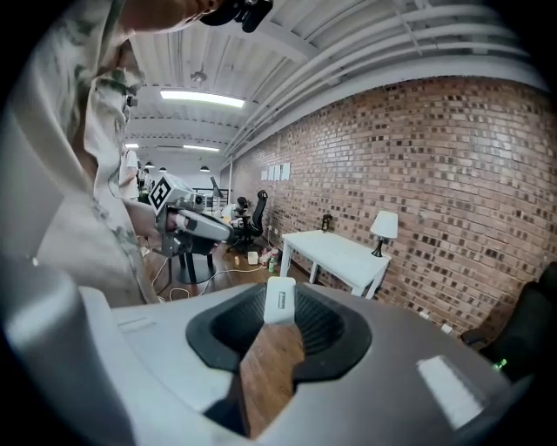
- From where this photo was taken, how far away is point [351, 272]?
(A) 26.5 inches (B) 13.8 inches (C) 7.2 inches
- A
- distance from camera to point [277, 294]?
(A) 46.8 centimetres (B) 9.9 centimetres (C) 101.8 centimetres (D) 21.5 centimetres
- B
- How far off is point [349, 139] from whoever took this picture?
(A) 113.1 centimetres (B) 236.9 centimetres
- A
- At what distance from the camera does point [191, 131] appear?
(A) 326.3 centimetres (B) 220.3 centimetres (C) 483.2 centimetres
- A
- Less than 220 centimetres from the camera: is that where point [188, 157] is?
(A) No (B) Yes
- A
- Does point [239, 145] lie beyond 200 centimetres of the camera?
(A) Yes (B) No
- A
